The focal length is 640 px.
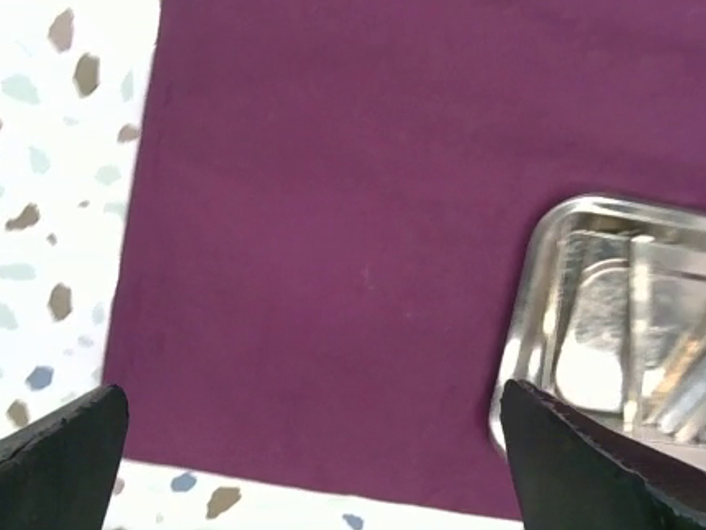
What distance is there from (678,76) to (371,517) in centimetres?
30.6

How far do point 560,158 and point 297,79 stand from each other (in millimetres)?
147

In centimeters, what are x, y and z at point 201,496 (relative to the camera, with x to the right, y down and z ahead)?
(-8.9, 13.6, 37.0)

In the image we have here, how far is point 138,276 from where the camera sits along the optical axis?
0.34 metres

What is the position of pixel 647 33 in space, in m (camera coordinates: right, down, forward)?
(0.156, -0.123, 0.341)

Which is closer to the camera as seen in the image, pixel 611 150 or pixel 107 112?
pixel 107 112

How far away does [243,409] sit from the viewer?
0.36 meters

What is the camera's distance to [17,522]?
0.312 ft

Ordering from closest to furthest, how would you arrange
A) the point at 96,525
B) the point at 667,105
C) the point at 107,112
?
the point at 96,525, the point at 107,112, the point at 667,105

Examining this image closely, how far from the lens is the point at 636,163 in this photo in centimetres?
35.4

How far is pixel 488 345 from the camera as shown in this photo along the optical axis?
366 millimetres

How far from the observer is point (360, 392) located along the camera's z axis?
36.4 cm

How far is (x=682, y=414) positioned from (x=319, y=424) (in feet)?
0.72

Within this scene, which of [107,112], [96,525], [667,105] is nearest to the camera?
[96,525]

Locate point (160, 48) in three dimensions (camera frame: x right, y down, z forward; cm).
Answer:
(-9.6, -10.8, 32.1)

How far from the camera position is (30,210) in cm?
33.0

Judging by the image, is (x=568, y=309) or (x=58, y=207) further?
(x=568, y=309)

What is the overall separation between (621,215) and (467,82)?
0.375 feet

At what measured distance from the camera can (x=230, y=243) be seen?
1.120ft

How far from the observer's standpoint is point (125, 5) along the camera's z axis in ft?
1.04

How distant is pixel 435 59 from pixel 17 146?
0.716 feet

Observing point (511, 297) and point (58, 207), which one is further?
point (511, 297)

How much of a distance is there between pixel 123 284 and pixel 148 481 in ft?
0.39
